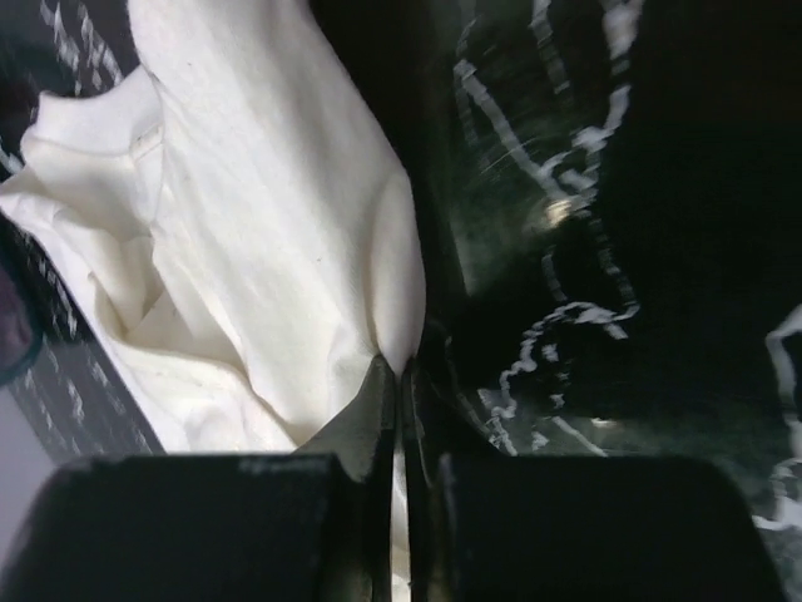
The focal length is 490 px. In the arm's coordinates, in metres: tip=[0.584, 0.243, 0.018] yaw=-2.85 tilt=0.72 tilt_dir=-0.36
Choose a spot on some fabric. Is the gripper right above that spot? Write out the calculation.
Fabric: at (218, 206)
Going straight down, the gripper lands at: (407, 364)
Error right in the picture ≈ -0.055 m
Error up in the picture ≈ 0.046 m
Picture right, in the arm's axes = (cos(yaw), sin(yaw)) = (cos(-2.85), sin(-2.85)) = (-0.958, -0.287)
Picture up, in the arm's axes = (-sin(yaw), cos(yaw)) = (0.287, -0.958)
Move = error right × picture right + error up × picture up = -0.055 × (-0.958, -0.287) + 0.046 × (0.287, -0.958) = (0.066, -0.028) m
Target = tip + move = (0.584, 0.243) + (0.066, -0.028) = (0.650, 0.215) m
Distance to move = √(0.066² + (-0.028)²) = 0.072 m
Lined up (within 0.02 m)? 0.072 ≥ 0.02, so no
